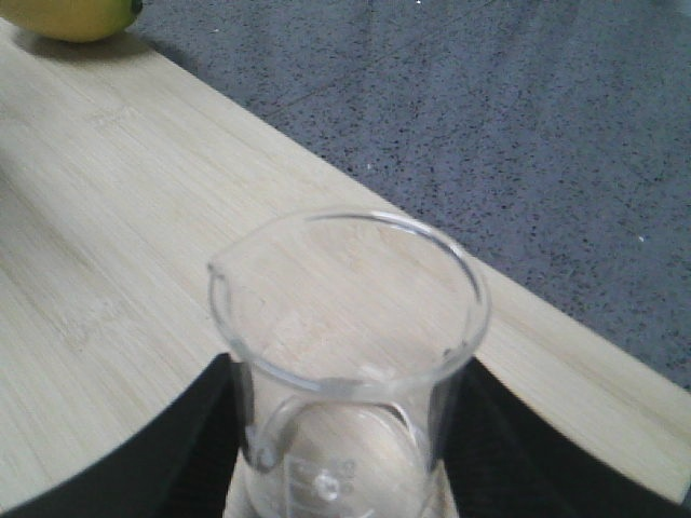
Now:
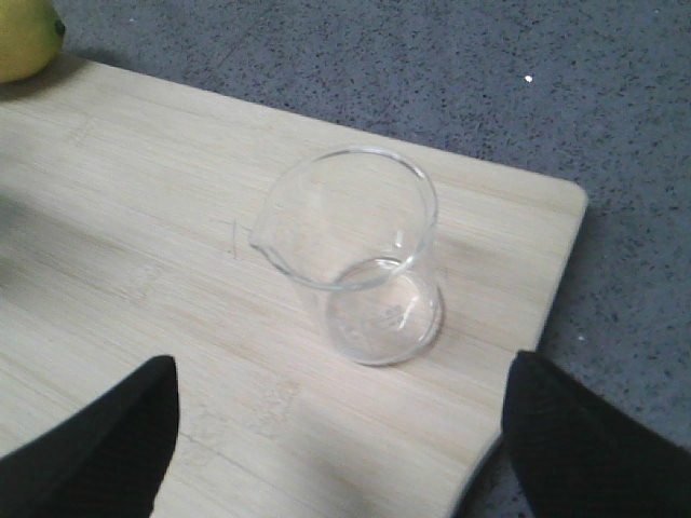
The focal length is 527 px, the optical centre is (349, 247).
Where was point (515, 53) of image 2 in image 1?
[630, 205]
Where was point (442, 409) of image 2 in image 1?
out of view
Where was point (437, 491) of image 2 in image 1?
out of view
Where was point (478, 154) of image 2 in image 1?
[565, 308]
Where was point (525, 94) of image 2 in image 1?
[634, 256]
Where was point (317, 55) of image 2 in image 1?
[401, 131]
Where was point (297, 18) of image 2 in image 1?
[390, 87]
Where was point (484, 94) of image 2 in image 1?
[584, 238]
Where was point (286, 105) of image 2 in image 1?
[349, 169]
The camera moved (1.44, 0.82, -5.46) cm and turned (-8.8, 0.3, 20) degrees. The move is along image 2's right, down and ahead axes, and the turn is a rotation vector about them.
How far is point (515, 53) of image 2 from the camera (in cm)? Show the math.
Match in image 1: (630, 205)
Lens distortion: small
With the camera's turn undone = (630, 205) rotated by (8.8, -0.3, -20) degrees = (591, 26)
Shift in x = 591 − 515 = 76 px
Pixels from centre = 591 − 349 = 242 px
Depth = (focal length × move right − pixels from centre × move ahead) / shift = (527 × 1.44 − 242 × (-5.46)) / 76 = (758.88 − (-1321.32)) / 76 = 2080.2 / 76 = 27.4 cm
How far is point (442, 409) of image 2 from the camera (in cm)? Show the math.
Match in image 1: out of view, so can't triangulate
Depth by eye ≈ 16.7 cm
